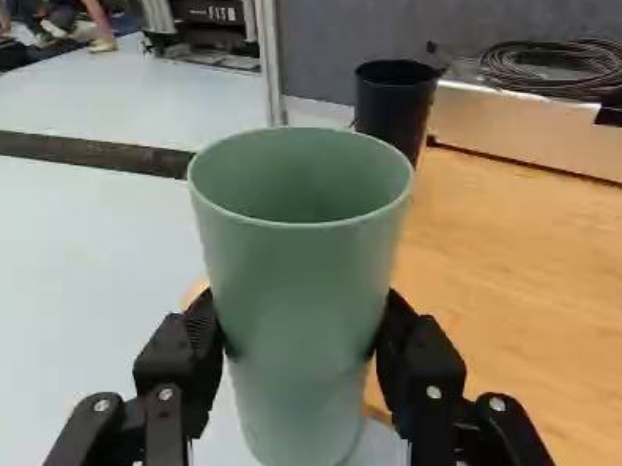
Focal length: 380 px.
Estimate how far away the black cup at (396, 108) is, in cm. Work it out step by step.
True span ~ 7.9 cm
Edge pixels: (356, 99), (428, 116)
Span in pixels = sqrt((428 - 356)**2 + (116 - 99)**2) = 74 px
Depth = focal length * true span / span in pixels = 380 * 7.9 / 74 = 40.6 cm
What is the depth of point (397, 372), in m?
0.138
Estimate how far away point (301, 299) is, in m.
0.116
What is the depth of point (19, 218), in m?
1.673
